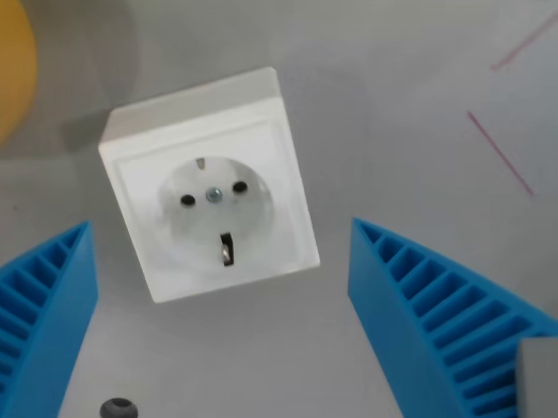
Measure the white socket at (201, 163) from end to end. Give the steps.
Actual size ≈ 7.2 cm
Edge pixels: (182, 92), (233, 285)
Apparent size = sqrt((233 - 182)^2 + (285 - 92)^2) = 200 px
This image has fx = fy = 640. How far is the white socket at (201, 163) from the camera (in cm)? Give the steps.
Depth = focal length * actual size / apparent size = 640 * 7.2 / 200 = 23.0 cm
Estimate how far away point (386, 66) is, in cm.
24.0
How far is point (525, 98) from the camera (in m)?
0.246
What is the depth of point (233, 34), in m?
0.235
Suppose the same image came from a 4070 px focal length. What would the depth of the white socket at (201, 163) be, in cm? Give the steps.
Depth = focal length * actual size / apparent size = 4070 * 7.2 / 200 = 146.5 cm
